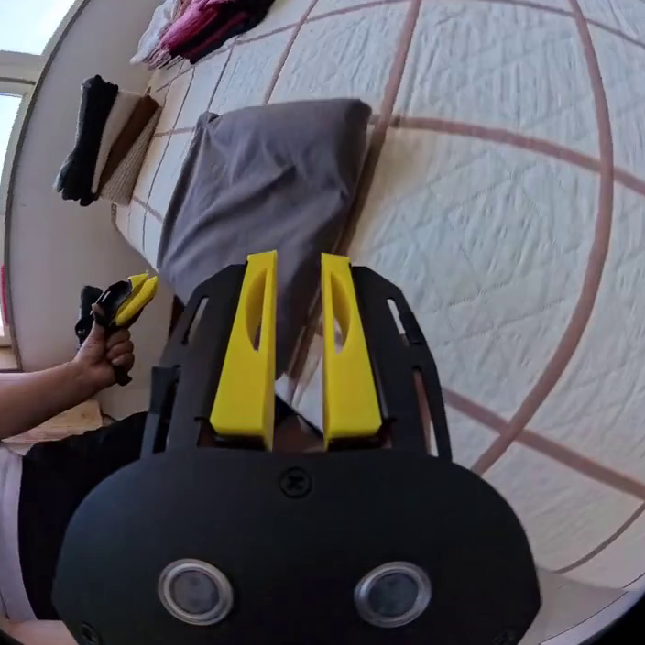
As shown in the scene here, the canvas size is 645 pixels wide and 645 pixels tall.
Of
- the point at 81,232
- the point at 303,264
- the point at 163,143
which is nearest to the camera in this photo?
the point at 303,264

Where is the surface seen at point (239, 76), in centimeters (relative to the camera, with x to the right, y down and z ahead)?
(-14.8, -45.2, 31.8)

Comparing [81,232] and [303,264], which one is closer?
[303,264]

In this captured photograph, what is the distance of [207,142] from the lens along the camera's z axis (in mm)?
307

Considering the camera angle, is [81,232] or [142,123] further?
[81,232]

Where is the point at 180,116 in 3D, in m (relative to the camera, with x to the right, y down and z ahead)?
(-0.371, -0.534, 0.466)

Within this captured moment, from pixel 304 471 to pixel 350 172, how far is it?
22.4cm

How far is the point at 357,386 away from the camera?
7.3cm

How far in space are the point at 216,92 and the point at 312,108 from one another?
1.292 feet

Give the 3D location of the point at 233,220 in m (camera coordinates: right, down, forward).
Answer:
(-0.111, -0.125, 0.288)

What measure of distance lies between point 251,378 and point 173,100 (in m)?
0.908

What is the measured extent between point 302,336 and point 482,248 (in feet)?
0.633

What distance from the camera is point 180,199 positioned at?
35.5 cm

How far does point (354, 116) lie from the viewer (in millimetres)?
171

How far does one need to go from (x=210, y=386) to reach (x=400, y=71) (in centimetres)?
30.8

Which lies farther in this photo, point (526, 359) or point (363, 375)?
point (526, 359)

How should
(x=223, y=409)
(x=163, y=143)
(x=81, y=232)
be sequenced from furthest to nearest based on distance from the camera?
(x=81, y=232) → (x=163, y=143) → (x=223, y=409)

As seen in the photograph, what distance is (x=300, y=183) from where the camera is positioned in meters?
0.235

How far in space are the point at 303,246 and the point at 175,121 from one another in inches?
25.59

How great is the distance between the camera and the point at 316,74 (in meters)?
0.229

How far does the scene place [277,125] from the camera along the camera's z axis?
0.211m

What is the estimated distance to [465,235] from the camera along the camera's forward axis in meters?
0.176

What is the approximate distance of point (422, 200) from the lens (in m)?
0.191
